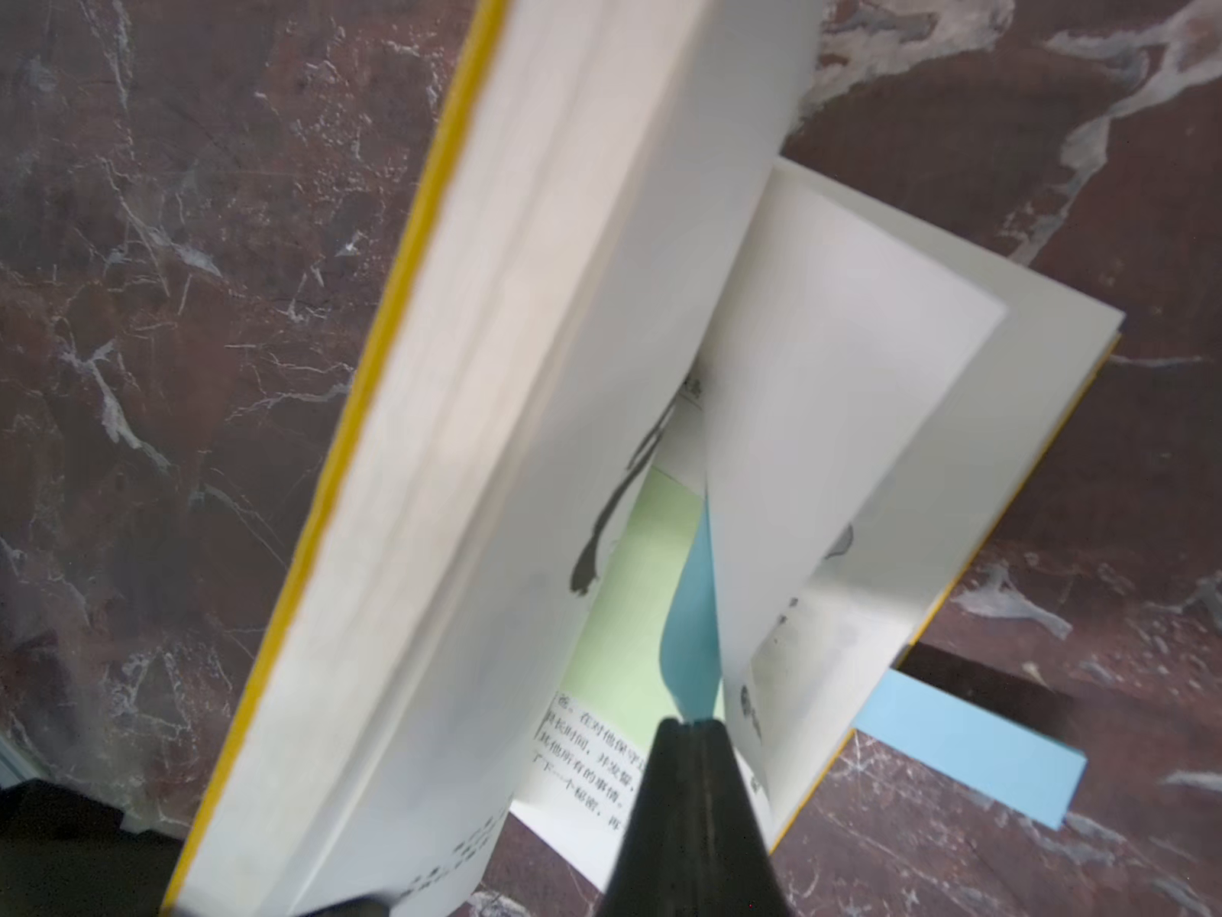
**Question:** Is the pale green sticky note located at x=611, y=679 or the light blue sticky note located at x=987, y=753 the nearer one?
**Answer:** Should be the light blue sticky note.

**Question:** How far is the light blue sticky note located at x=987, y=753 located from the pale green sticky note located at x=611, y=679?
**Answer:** My estimate is 10.6 centimetres.

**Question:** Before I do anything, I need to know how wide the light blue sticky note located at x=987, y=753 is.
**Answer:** 1.9 centimetres or so.

